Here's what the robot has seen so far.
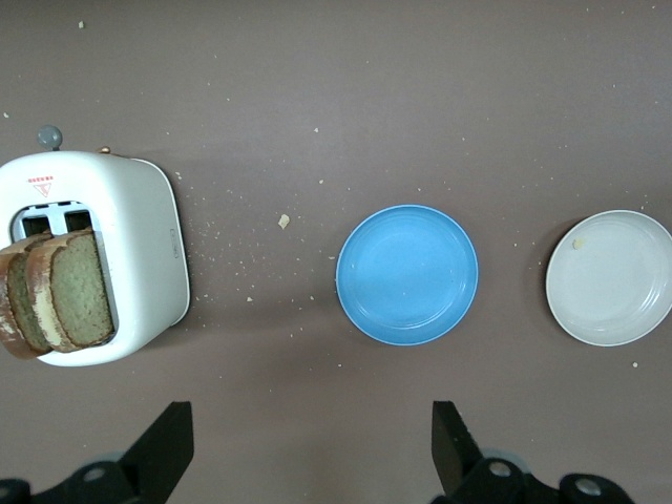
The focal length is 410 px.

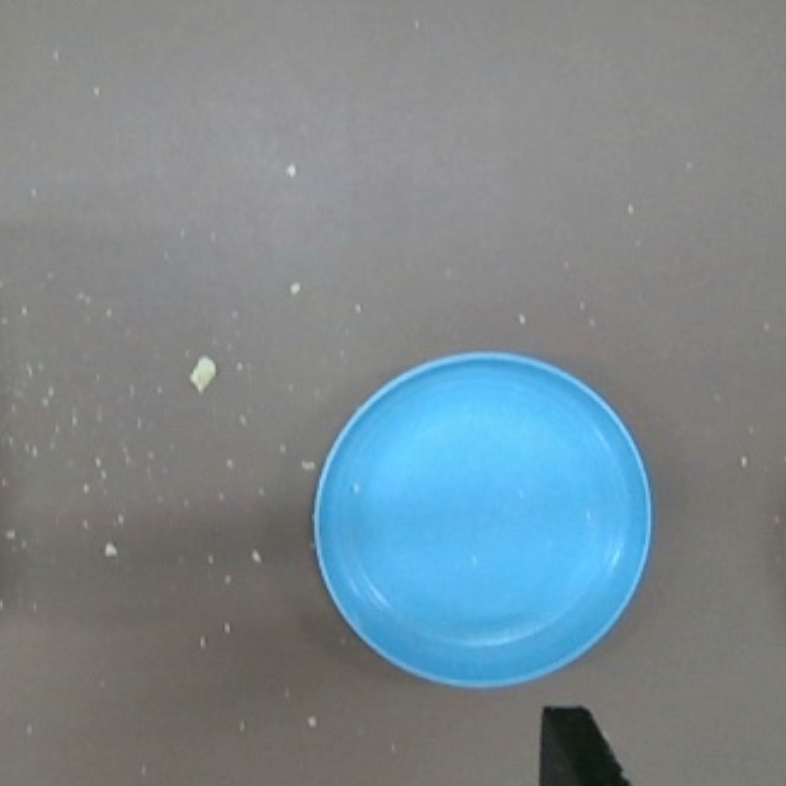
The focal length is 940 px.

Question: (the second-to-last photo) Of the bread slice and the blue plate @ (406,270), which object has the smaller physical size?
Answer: The bread slice

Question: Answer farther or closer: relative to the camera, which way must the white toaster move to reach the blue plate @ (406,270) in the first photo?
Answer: Farther

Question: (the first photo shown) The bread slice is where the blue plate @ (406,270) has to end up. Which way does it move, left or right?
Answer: Left

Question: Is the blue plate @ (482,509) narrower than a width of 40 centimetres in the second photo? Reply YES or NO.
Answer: YES

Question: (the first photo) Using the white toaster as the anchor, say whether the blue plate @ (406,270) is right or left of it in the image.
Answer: Right

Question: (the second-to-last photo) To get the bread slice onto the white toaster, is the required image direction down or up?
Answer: Up

